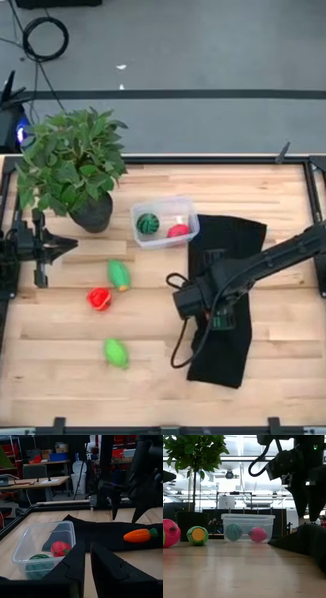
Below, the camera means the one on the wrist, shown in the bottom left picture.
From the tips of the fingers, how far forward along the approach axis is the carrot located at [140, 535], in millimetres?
307 mm

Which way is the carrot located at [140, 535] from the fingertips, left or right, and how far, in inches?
Right: 6.9 in

